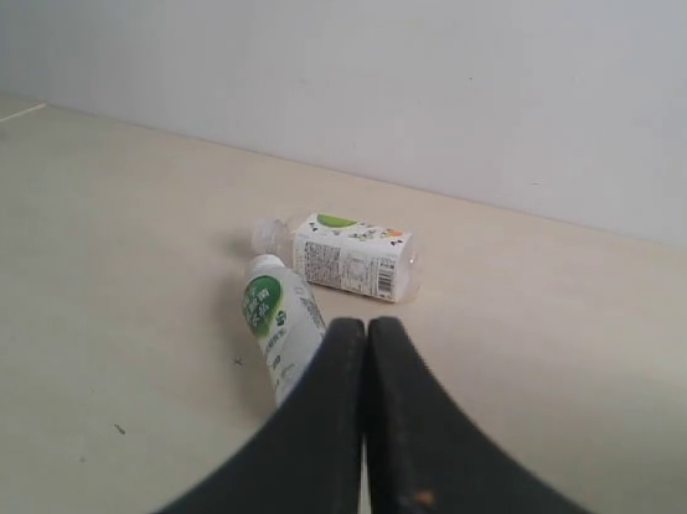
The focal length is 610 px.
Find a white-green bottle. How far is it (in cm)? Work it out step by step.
Pixel: (280, 309)
Edge pixels: (255, 335), (319, 311)
Span in the image = √((319 − 255)² + (335 − 311)²) = 68 px
Physical span ≈ 5.8 cm
Depth = focal length × physical span ÷ span in the image = 610 × 5.8 ÷ 68 = 52.0 cm
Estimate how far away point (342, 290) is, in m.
0.641
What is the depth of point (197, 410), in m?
0.498
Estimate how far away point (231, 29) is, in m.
0.879
